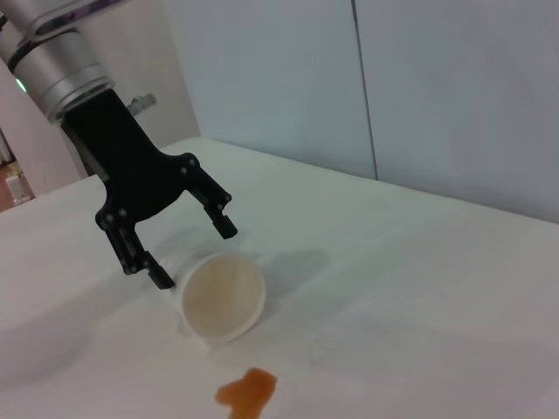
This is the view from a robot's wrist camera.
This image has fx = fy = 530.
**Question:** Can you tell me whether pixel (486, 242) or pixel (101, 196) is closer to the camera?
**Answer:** pixel (486, 242)

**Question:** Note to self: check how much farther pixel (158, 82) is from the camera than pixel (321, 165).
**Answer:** 59.6 cm

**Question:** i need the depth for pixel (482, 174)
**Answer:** 53.0 cm

